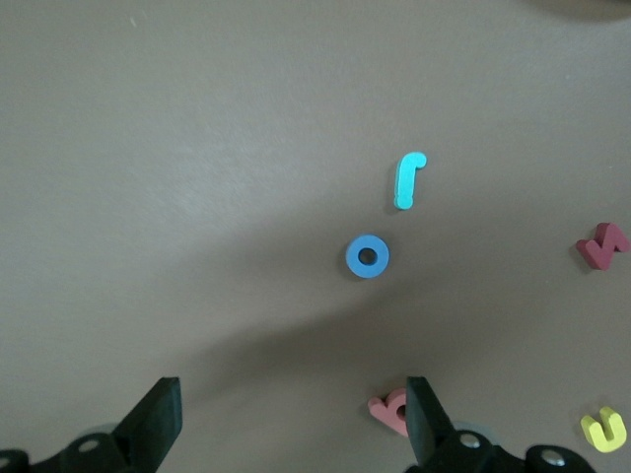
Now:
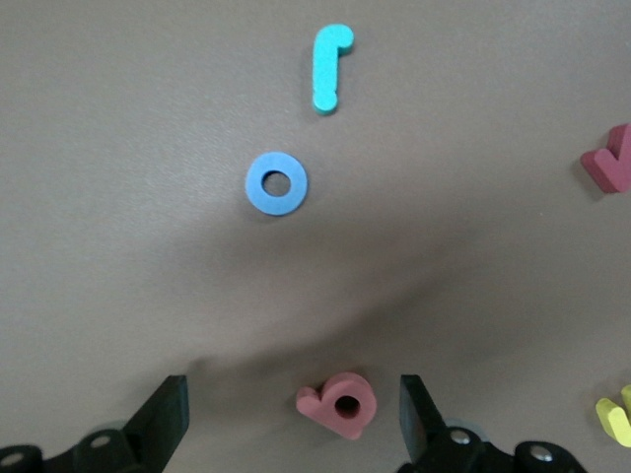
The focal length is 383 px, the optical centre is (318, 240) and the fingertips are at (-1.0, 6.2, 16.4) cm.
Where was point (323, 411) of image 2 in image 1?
[390, 416]
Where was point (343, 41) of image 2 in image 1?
[419, 163]
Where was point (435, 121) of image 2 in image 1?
[477, 216]
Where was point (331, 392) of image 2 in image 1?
[394, 402]
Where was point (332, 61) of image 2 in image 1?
[411, 177]
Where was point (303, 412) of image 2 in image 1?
[375, 416]
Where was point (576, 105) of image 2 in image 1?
[574, 208]
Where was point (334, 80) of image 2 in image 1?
[412, 189]
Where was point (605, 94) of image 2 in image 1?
[595, 200]
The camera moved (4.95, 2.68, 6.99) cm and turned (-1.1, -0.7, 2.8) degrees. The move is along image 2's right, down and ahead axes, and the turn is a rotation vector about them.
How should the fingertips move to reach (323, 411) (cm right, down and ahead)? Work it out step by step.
Match in image 1: (390, 416)
Lens distortion: small
Without the rotation = (390, 416) rotated by (1.1, 0.7, -2.8) degrees = (403, 404)
Parallax in x = 403 - 323 = 80 px
Pixels from centre = 403 - 318 = 85 px
Depth = (focal length * move right - pixels from centre * move ahead) / parallax = (383 * 4.95 - 85 * 6.99) / 80 = (1895.85 - 594.15) / 80 = 1301.7 / 80 = 16.3 cm
Right of the camera = (x - centre x) * depth / focal length = (323 - 318) * 16.3 / 383 = 0.2 cm
Down from the camera = (y - centre y) * depth / focal length = (411 - 240) * 16.3 / 383 = 7.3 cm
From the fingertips = (right, down, depth) - fingertips = (0.2, 7.3, 16.3) - (-1.0, 6.2, 16.4) = (1.2, 1.1, -0.1) cm
Would closing now pinch that exact spot? maybe
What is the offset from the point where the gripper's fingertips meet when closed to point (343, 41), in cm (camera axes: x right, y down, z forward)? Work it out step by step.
Match in image 1: (419, 163)
Lens distortion: small
Without the rotation = (419, 163) rotated by (1.1, 0.7, -2.8) degrees = (420, 150)
Parallax in y = 150 - 41 = 109 px
Pixels from centre = 150 - 240 = -90 px
Depth = (focal length * move down - pixels from centre * move ahead) / parallax = (383 * 2.68 - (-90) * 6.99) / 109 = (1026.44 - (-629.1)) / 109 = 1655.54 / 109 = 15.2 cm
Right of the camera = (x - centre x) * depth / focal length = (343 - 318) * 15.2 / 383 = 1.0 cm
Down from the camera = (y - centre y) * depth / focal length = (41 - 240) * 15.2 / 383 = -7.9 cm
From the fingertips = (right, down, depth) - fingertips = (1.0, -7.9, 15.2) - (-1.0, 6.2, 16.4) = (2.0, -14.1, -1.2) cm
Would closing now pinch that exact spot? no
